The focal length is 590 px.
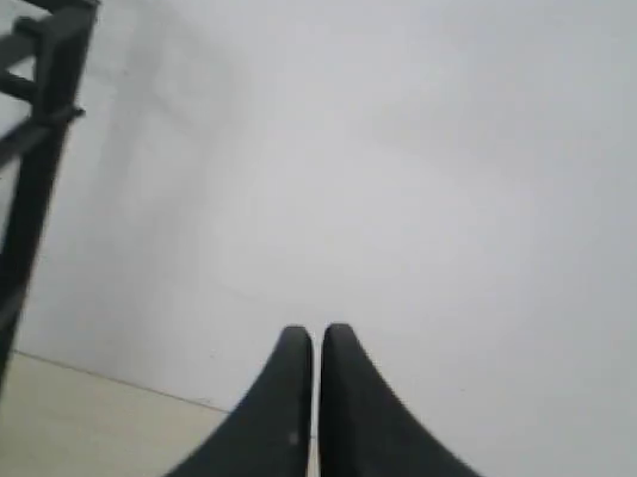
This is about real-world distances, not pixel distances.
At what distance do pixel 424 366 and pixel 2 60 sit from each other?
18.37 inches

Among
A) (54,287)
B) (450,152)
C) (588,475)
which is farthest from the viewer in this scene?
(588,475)

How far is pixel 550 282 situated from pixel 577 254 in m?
0.035

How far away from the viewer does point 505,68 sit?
0.420 meters

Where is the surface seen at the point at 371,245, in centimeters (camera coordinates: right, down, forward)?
(4.6, 0.6, 51.0)

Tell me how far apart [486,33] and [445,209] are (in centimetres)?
14.4

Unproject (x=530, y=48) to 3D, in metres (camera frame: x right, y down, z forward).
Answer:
(0.150, -0.135, 0.412)

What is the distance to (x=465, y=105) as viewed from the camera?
0.437 meters

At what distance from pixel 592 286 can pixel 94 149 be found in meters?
0.441

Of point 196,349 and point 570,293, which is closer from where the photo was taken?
point 570,293

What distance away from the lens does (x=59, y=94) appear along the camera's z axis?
1.108 ft

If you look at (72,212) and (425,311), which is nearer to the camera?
(72,212)

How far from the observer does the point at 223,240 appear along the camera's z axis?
0.510 m

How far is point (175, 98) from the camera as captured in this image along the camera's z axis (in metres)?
0.441

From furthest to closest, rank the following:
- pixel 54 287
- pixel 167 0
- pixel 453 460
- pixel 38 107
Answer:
pixel 54 287 > pixel 167 0 > pixel 38 107 > pixel 453 460

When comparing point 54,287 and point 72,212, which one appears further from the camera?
point 54,287

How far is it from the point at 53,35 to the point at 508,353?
48.1cm

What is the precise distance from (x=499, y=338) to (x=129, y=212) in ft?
1.175

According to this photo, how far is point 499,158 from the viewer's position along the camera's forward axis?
1.509 ft

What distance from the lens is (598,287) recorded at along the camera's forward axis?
530 millimetres

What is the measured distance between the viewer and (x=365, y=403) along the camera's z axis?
0.086m

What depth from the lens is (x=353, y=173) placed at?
0.471m

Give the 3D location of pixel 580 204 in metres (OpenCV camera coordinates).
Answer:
(0.214, -0.028, 0.482)
